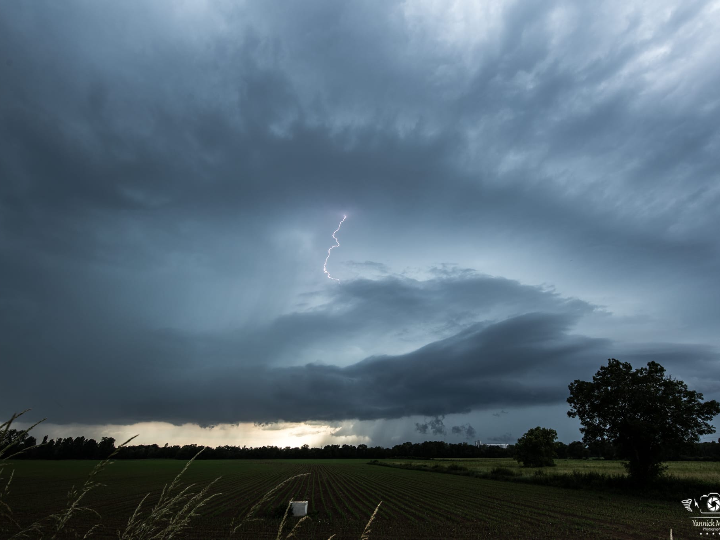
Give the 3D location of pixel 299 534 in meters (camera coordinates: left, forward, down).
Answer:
(3.59, 24.11, 15.93)

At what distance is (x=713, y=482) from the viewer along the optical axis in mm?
32309

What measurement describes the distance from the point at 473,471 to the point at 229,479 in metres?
41.6

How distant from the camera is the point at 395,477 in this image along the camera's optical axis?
68.8 m

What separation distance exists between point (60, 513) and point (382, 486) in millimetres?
56813

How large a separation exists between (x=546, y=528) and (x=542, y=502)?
11.8m

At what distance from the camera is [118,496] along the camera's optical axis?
43.0 meters

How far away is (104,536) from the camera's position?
24.0 metres

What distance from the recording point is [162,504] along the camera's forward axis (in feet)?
10.7

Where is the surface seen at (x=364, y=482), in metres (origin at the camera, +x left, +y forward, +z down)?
(-0.89, 60.83, 32.41)

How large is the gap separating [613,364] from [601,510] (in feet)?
63.4

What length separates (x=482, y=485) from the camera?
5108 cm

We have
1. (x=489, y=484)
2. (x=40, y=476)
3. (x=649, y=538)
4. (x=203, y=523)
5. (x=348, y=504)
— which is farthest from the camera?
(x=40, y=476)

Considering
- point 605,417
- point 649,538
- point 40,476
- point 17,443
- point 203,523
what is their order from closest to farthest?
point 17,443 < point 649,538 < point 203,523 < point 605,417 < point 40,476

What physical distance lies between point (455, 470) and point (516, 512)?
52.9 m

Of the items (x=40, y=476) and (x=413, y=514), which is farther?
(x=40, y=476)

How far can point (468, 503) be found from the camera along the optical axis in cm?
3509

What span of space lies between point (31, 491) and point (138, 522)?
198 ft

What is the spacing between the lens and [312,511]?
99.9 feet

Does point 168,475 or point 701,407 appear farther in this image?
point 168,475

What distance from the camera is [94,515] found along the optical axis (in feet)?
95.8

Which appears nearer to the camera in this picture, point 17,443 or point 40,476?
point 17,443

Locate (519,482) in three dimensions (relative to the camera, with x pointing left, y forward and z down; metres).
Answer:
(-21.76, 53.51, 29.04)
